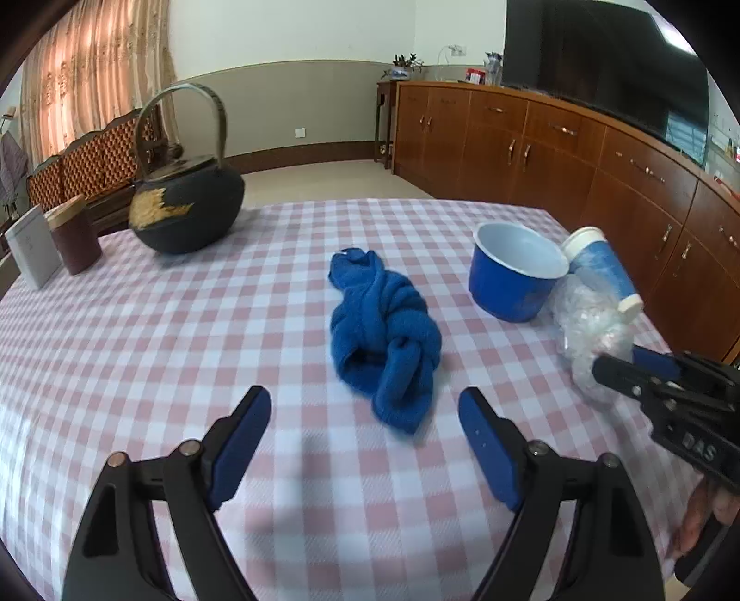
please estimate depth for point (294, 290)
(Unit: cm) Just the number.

22.5

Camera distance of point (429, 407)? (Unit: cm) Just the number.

14.0

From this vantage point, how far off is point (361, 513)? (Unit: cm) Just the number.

10.7

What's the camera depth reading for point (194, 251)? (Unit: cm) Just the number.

27.0

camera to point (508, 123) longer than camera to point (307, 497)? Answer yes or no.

Yes

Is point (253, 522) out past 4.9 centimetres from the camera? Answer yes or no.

Yes

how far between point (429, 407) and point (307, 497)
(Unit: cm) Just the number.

7.7

